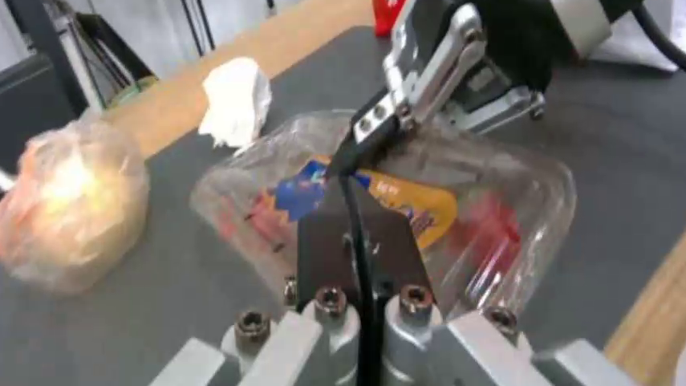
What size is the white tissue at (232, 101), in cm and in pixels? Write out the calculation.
True size ≈ 5.6 cm
Endpoints: (209, 99), (269, 106)
Size in the image = √((269 - 209)² + (106 - 99)²) = 60 px
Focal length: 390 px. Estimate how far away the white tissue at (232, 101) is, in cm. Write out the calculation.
Depth = focal length × true size / size in the image = 390 × 5.6 / 60 = 36.4 cm
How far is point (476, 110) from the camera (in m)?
0.206
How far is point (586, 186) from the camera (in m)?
0.208
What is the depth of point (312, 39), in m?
0.543
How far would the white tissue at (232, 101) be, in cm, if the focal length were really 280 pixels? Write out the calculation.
Depth = focal length × true size / size in the image = 280 × 5.6 / 60 = 26.1 cm
